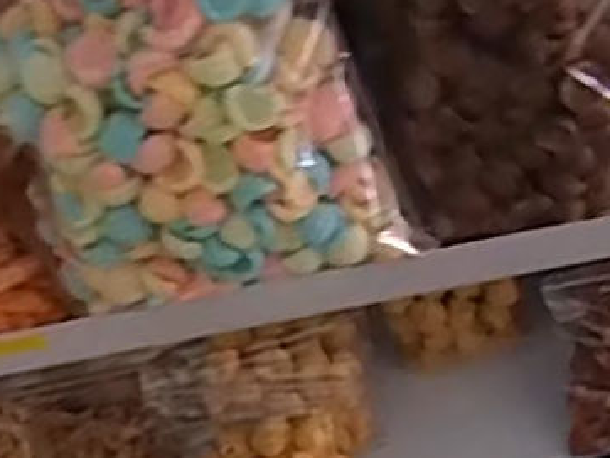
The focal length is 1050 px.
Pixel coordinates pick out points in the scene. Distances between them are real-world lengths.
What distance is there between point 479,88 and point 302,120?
0.199 feet

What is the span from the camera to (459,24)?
335 mm

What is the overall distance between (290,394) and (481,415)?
0.460ft

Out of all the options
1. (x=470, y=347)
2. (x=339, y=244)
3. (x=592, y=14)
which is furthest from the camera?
(x=470, y=347)

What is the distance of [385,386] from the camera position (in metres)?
0.69

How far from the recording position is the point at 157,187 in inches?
13.46

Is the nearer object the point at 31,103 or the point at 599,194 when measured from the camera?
the point at 31,103

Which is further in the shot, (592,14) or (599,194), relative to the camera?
(599,194)

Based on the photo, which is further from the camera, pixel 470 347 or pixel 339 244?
pixel 470 347

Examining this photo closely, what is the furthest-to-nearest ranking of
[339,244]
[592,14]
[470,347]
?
[470,347] → [339,244] → [592,14]

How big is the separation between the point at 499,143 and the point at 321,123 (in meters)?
0.06

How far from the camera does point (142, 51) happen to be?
0.32m

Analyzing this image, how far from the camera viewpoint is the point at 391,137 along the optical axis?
368 mm

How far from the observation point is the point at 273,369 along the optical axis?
62.1cm

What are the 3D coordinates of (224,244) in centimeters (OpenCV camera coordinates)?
(-2.6, 0.5, 36.0)

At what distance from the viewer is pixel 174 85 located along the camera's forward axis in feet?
1.06

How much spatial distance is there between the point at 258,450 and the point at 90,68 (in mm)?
326

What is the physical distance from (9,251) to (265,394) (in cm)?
26.4

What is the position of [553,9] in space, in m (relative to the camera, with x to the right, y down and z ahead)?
(0.078, -0.069, 0.326)

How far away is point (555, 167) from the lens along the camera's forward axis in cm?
36.6

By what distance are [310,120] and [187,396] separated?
31.1 centimetres

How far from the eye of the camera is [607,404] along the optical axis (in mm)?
617

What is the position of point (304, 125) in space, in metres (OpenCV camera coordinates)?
(0.000, -0.033, 0.340)
